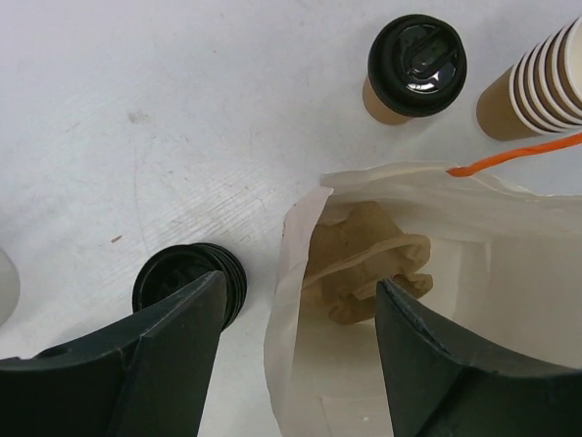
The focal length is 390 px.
- gripper to the white paper bag near (527,268): go left or go right?
= right
- i need the depth for the white paper bag near (527,268)
In centimetres, please. Digits only.
= 32.9
